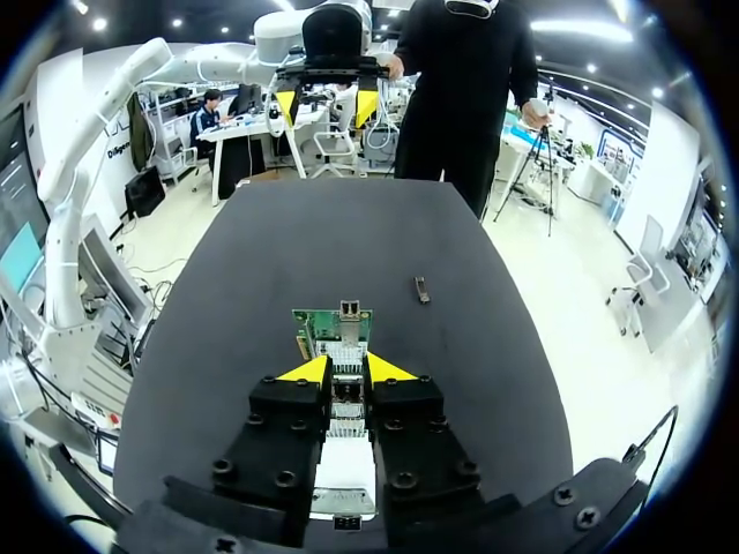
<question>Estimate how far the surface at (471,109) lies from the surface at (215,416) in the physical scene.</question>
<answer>It's about 39.6in.</answer>
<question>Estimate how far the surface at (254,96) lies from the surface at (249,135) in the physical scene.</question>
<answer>It's about 23.6in.</answer>
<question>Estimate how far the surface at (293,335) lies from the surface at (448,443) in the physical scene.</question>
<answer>It's about 11.8in.</answer>
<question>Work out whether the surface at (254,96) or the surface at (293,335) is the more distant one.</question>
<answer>The surface at (254,96).</answer>
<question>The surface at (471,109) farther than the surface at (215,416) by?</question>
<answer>Something like 15.1in.</answer>
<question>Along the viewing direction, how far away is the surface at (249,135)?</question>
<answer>Around 75.3in.</answer>
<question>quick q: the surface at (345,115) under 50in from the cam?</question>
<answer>no</answer>
